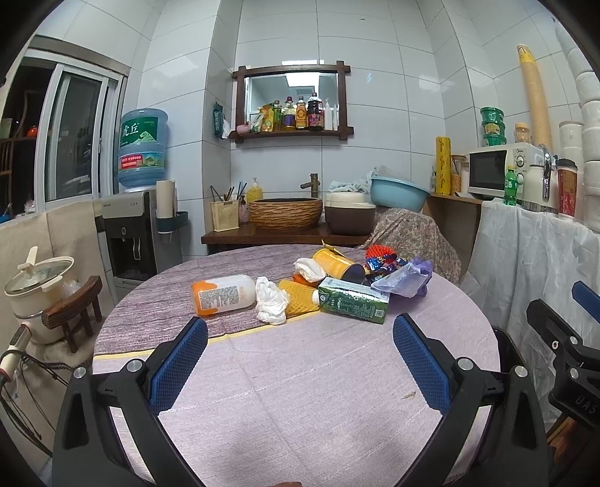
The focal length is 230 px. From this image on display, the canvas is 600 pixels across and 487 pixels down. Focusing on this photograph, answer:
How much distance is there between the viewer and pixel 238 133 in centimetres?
126.4

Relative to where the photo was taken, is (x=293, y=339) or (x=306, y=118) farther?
(x=306, y=118)

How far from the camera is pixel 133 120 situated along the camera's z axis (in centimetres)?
72.2

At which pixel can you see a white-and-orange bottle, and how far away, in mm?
(223,294), 375 mm

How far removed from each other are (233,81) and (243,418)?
1757 millimetres

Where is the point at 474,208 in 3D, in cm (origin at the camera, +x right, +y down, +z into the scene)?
(99.2, -24.7, 102.2)

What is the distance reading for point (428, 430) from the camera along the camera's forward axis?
0.159 meters

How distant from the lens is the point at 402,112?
124.0 cm

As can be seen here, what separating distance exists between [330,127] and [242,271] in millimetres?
1086

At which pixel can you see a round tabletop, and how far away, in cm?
(300, 393), 23.2 cm

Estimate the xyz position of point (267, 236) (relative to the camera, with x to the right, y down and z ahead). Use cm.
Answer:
(-15.2, -7.1, 104.7)

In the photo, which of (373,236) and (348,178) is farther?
(348,178)

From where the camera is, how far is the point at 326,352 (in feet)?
0.997

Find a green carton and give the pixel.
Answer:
[353, 304]

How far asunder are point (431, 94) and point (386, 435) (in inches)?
73.28

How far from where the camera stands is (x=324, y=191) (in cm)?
142.9

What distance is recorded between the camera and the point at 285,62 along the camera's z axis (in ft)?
3.872

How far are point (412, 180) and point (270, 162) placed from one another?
94.8 cm

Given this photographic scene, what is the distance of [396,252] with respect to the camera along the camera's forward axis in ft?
3.307
